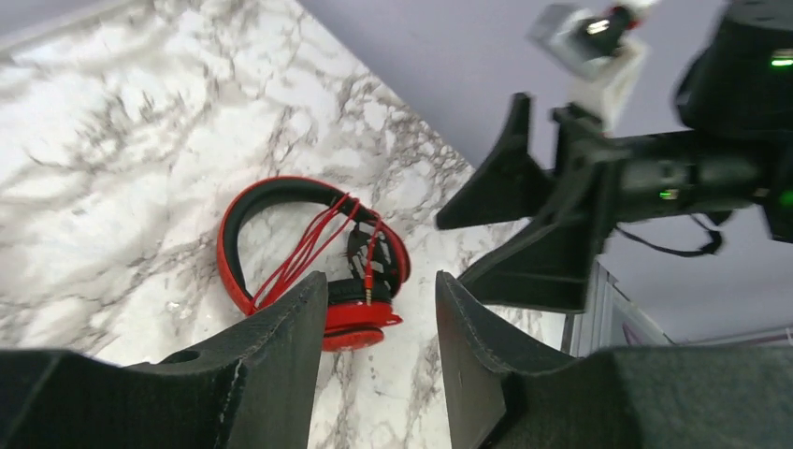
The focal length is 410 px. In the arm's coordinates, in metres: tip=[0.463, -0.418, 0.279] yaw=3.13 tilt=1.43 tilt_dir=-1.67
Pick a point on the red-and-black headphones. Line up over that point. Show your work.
Red-and-black headphones: pixel (362, 313)
Going straight down, the gripper lands at: (219, 385)
Gap right in the picture ≈ 0.087 m
Gap up in the picture ≈ 0.054 m
Picture right, in the arm's axes = (cos(yaw), sin(yaw)) = (cos(3.13), sin(3.13)) = (-1.000, 0.012)
Picture up, in the arm's axes = (-sin(yaw), cos(yaw)) = (-0.012, -1.000)
Move = gap right · picture right + gap up · picture up = 0.087 · (-1.000, 0.012) + 0.054 · (-0.012, -1.000) = (-0.088, -0.053) m
New position = tip + move = (0.463, -0.418) + (-0.088, -0.053) = (0.375, -0.471) m
Length of the move = √((-0.088)² + (-0.053)²) = 0.103 m
Lined up to begin with (within 0.02 m)? 0.103 ≥ 0.02, so no
